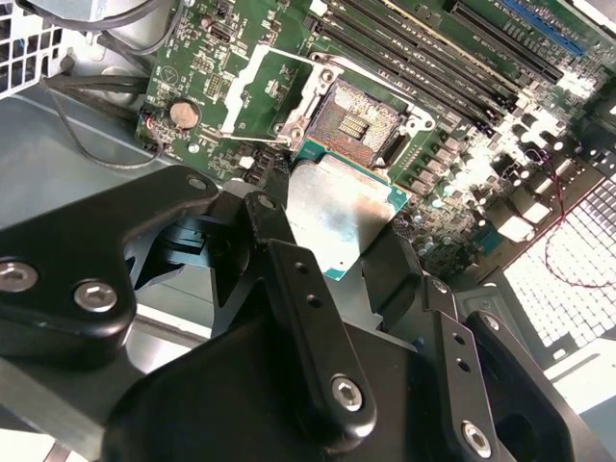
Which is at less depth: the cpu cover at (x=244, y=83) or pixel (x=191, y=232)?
Pixel (x=191, y=232) is in front.

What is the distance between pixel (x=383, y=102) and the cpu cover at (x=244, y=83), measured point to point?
Best guess: 9.9 cm.

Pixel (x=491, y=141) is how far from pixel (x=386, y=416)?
Straight line: 26.7 cm.

